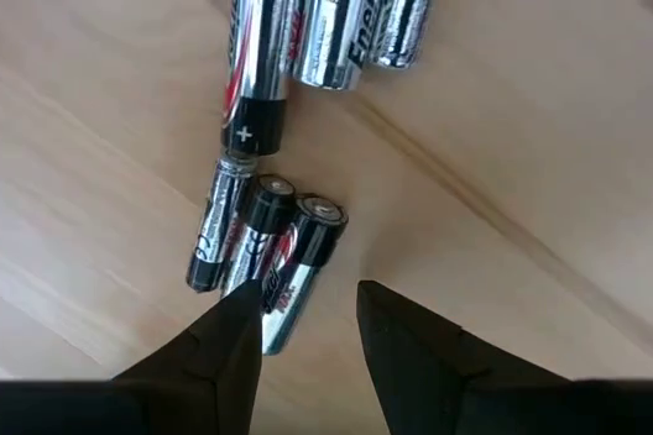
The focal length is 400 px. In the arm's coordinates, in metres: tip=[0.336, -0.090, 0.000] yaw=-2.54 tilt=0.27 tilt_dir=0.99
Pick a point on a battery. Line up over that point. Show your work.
Battery: at (296, 265)
Going straight down, the gripper lands at: (324, 281)
Offset right in the picture ≈ -0.005 m
Offset up in the picture ≈ 0.013 m
Picture right, in the arm's axes = (cos(yaw), sin(yaw)) = (cos(-2.54), sin(-2.54)) = (-0.824, -0.566)
Picture up, in the arm's axes = (-sin(yaw), cos(yaw)) = (0.566, -0.824)
Move = offset right × picture right + offset up × picture up = -0.005 × (-0.824, -0.566) + 0.013 × (0.566, -0.824) = (0.011, -0.008) m
New position = tip + move = (0.336, -0.090) + (0.011, -0.008) = (0.347, -0.098) m
Distance to move = √(0.011² + (-0.008)²) = 0.014 m
Lined up already (within 0.02 m)? 0.014 < 0.02, so yes
